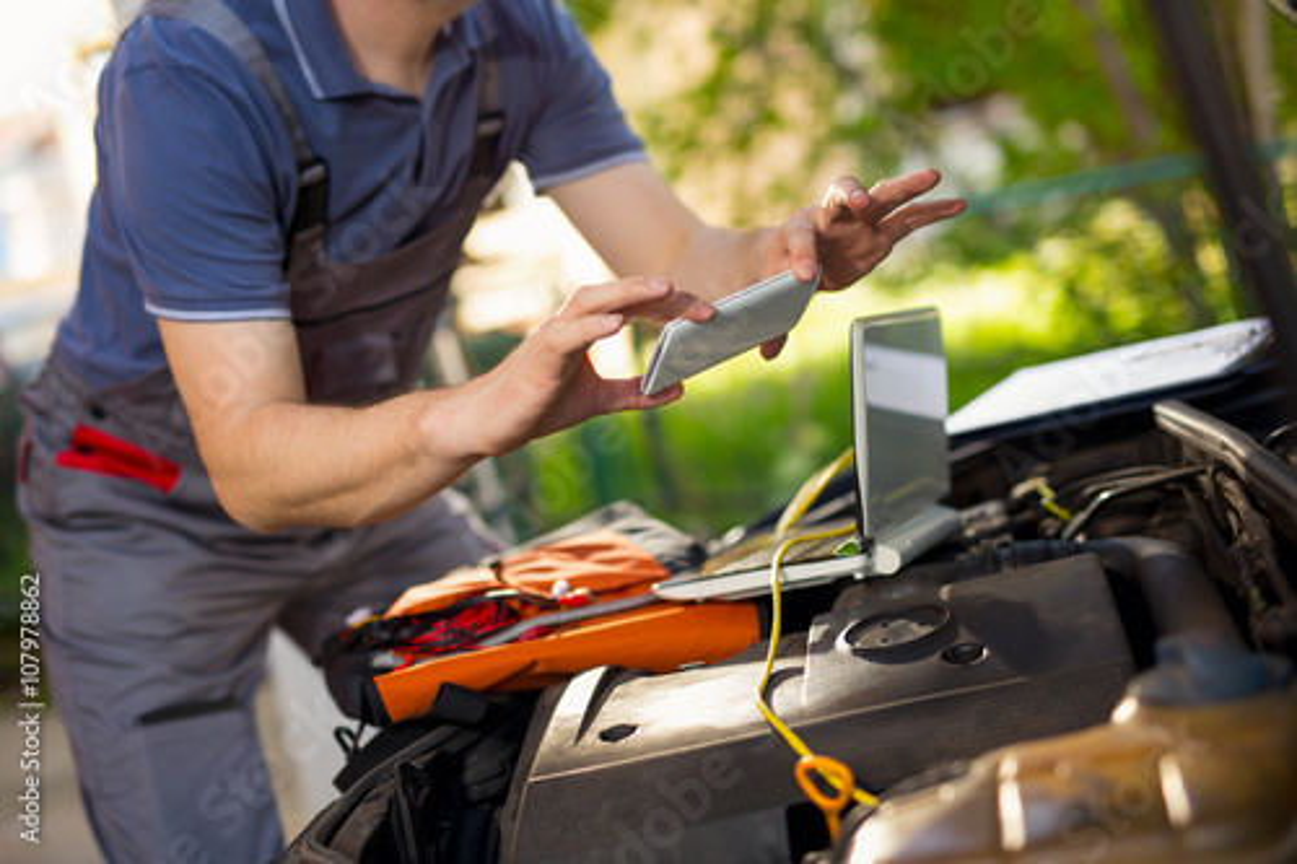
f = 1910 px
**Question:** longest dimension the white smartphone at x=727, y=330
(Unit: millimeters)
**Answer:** 131mm

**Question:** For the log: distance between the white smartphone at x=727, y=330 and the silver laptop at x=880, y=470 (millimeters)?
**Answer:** 191mm

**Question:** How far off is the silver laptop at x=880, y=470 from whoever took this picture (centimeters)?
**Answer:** 134.4cm

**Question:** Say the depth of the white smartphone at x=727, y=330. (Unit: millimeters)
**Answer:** 1221mm

